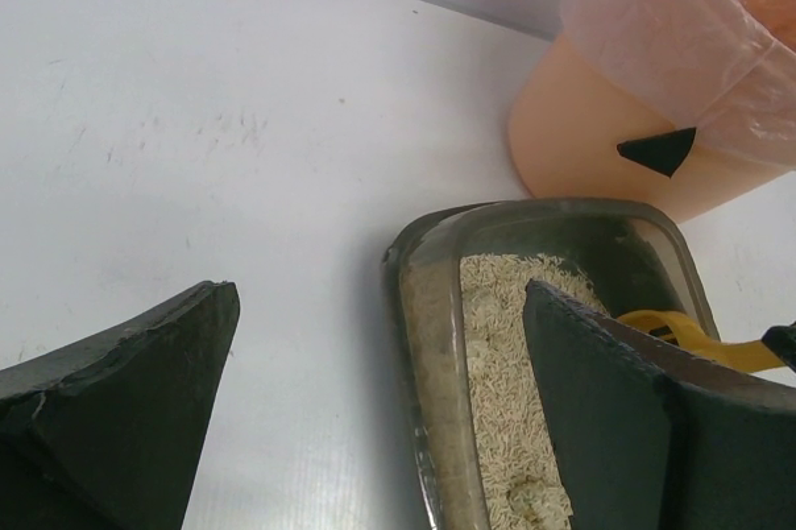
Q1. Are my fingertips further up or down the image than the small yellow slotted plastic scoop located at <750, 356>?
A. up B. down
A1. A

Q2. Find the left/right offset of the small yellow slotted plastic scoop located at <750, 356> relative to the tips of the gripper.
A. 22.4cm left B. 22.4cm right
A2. B

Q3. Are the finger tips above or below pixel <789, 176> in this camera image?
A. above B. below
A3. B

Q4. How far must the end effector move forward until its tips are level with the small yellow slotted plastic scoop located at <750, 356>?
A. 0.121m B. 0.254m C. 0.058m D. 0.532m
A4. C

